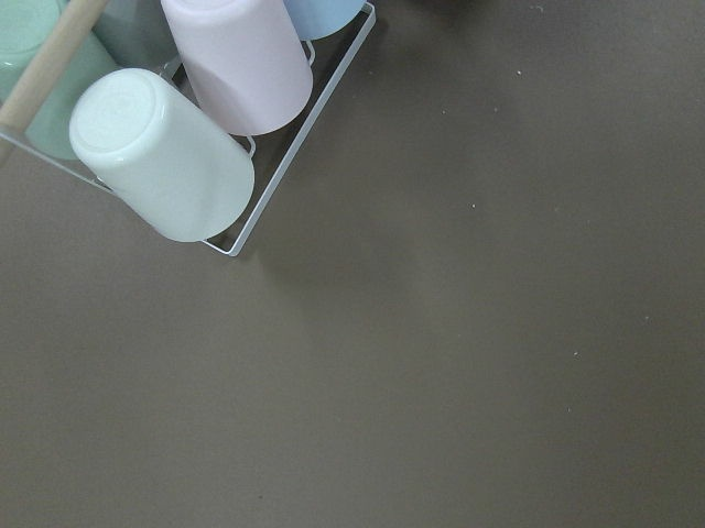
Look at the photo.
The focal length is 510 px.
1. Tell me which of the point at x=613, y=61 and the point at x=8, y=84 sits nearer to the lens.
The point at x=8, y=84
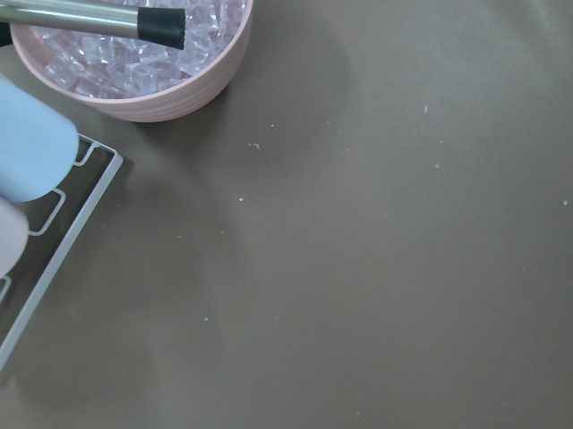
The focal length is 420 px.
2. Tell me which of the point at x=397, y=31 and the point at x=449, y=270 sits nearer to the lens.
The point at x=449, y=270
